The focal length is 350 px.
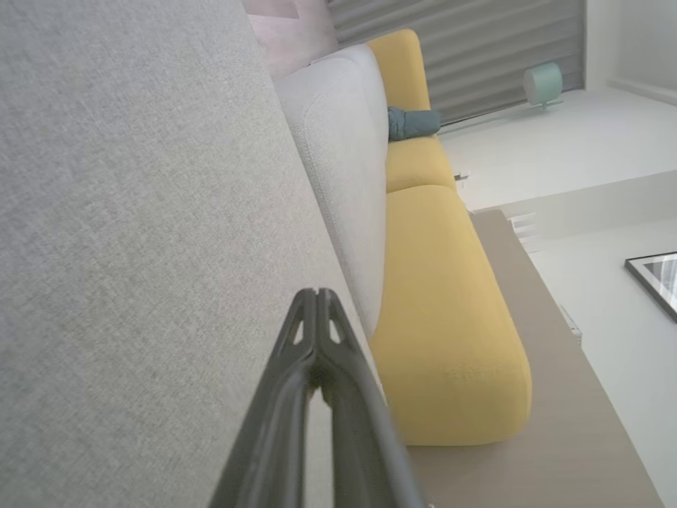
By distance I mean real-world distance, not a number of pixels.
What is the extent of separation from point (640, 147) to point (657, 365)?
1445 millimetres

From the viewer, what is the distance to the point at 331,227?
0.661m

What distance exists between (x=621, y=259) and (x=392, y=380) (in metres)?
1.583

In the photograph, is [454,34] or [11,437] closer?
[11,437]

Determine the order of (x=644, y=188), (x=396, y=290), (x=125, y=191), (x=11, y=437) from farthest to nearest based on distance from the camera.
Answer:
1. (x=644, y=188)
2. (x=396, y=290)
3. (x=125, y=191)
4. (x=11, y=437)

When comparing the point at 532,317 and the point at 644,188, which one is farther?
the point at 644,188

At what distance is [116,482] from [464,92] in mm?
3869

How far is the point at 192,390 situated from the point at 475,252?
1.135m

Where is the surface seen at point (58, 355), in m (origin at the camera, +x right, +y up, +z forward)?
(-0.100, -0.036, 0.112)

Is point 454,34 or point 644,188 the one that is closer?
point 644,188

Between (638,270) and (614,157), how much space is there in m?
0.797

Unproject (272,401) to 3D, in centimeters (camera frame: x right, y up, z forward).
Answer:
(-1.3, -2.8, 6.4)

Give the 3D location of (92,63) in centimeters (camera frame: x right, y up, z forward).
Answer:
(-11.0, 8.6, 14.6)

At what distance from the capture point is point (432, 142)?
2237 mm

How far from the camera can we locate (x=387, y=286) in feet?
3.529

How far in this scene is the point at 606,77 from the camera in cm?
317.0

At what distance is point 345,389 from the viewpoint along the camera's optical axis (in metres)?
0.069

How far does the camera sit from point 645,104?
2616 mm

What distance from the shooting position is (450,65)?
10.807 feet

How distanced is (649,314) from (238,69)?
5.933ft

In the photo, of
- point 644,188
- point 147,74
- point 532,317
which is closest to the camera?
point 147,74

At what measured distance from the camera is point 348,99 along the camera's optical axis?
93.3 cm

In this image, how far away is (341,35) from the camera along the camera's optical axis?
3.248 metres
